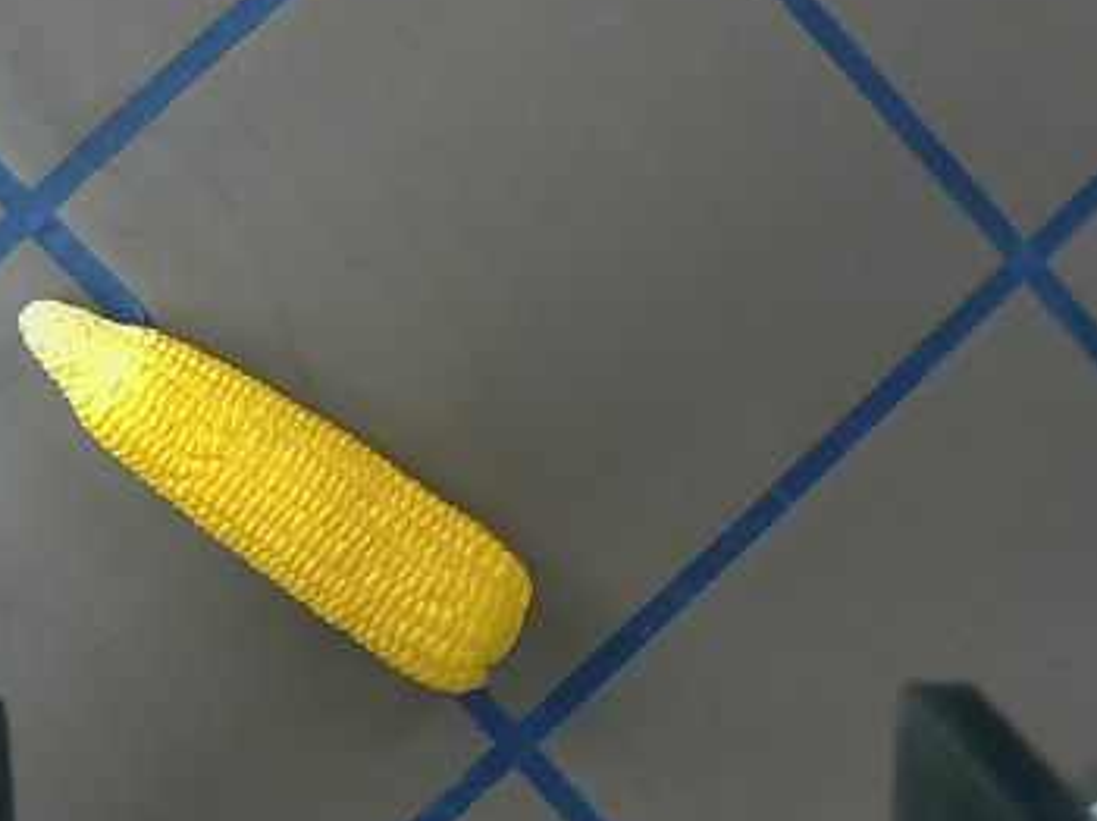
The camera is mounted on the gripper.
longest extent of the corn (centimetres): 18.2
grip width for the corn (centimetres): 4.8
